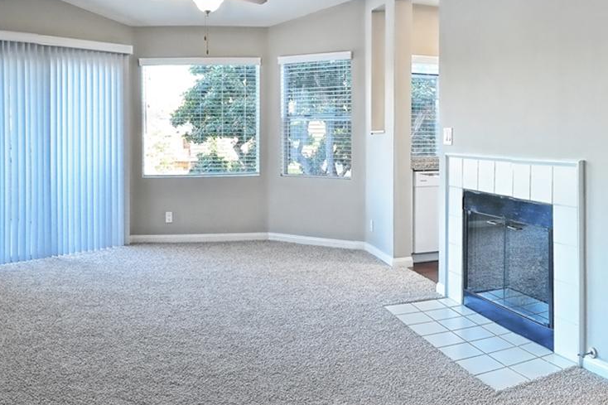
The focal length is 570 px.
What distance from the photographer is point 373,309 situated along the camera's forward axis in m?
4.00

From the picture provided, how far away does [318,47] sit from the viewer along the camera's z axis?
6.24 m

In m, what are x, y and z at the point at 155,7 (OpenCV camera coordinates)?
(-1.54, -2.03, 6.01)

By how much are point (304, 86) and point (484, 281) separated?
11.3 ft

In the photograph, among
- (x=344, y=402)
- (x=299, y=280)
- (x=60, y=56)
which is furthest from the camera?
(x=60, y=56)

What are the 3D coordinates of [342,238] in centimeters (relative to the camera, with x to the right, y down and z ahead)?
(43, 39, 628)

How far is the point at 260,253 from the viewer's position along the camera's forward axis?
19.8 feet

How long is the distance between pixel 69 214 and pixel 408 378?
14.6ft

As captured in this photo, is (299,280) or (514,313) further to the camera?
(299,280)

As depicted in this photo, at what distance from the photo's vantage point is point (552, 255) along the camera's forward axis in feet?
10.0

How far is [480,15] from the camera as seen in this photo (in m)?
3.63

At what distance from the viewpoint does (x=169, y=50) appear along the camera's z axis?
21.8ft

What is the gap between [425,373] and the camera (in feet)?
9.36

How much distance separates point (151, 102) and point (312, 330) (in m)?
4.09

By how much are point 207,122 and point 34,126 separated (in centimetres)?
181

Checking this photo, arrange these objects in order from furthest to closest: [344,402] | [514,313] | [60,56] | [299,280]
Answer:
[60,56], [299,280], [514,313], [344,402]

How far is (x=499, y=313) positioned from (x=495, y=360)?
650 mm

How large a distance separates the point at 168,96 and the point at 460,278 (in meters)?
4.16

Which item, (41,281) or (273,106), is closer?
(41,281)

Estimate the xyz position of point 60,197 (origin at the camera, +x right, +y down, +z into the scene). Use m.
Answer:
(-2.46, -0.05, 5.97)

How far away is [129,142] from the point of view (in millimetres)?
6598

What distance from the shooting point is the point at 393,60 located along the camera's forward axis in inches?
201

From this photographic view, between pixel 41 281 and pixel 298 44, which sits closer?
pixel 41 281
